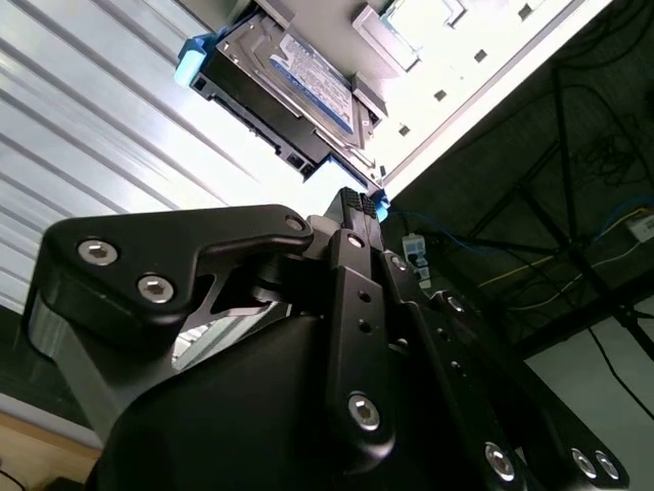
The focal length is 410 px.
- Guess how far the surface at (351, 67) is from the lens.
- It's 0.308 metres away.
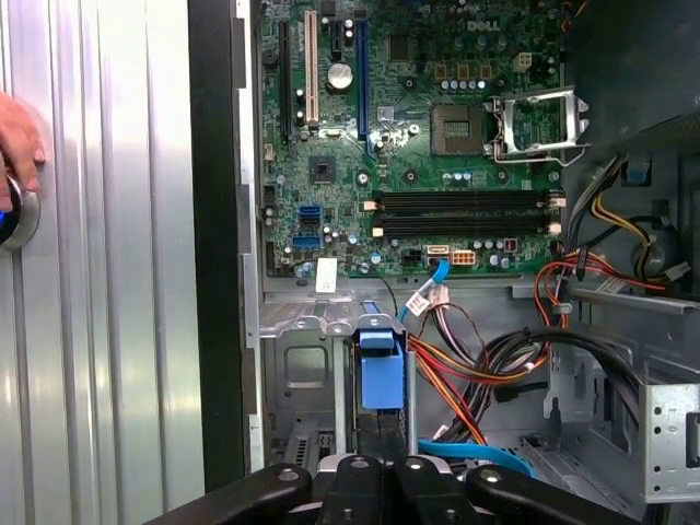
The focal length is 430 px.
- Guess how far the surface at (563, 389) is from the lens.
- It's 0.320 metres away.
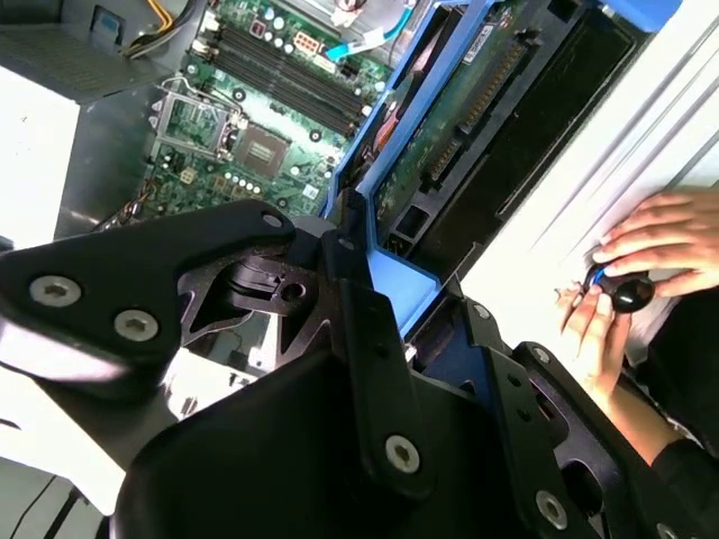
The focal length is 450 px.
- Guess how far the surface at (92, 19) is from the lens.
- It's 0.369 metres away.
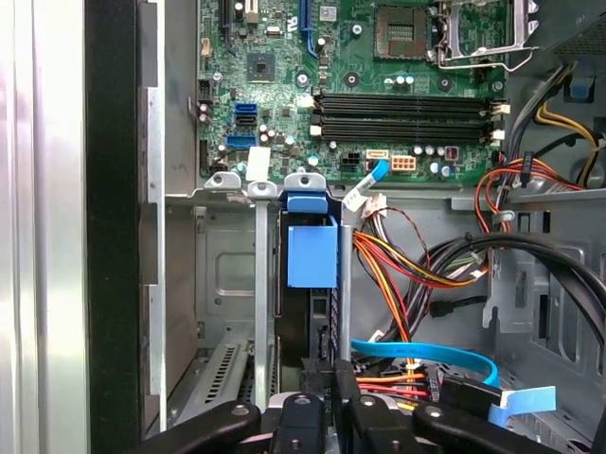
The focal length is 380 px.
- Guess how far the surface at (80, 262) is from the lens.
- It's 0.311 metres away.
